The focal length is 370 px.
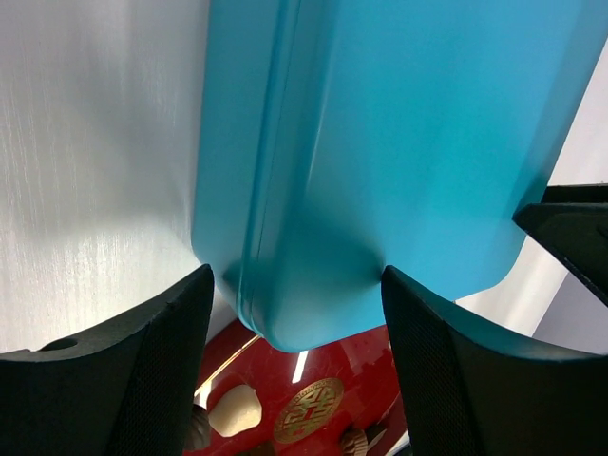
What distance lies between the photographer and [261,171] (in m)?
0.12

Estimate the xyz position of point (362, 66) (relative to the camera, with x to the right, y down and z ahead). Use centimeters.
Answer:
(1.6, -4.5, 10.2)

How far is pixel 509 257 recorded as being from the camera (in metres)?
0.22

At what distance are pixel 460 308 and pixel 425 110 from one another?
0.217ft

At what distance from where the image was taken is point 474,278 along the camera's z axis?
20.4 cm

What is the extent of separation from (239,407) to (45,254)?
15.0cm

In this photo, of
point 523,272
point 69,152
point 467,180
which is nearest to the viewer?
point 69,152

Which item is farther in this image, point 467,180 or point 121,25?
point 467,180

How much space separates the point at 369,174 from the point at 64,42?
10.8cm

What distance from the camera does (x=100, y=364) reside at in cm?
6.3

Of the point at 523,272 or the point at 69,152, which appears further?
the point at 523,272

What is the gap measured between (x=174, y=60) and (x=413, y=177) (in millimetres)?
100

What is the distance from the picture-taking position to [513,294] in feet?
1.58

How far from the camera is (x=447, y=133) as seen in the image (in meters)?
0.14

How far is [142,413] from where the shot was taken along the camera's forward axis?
8.1 cm

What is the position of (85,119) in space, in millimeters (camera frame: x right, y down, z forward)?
(-79, -40, 133)

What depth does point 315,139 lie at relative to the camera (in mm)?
104
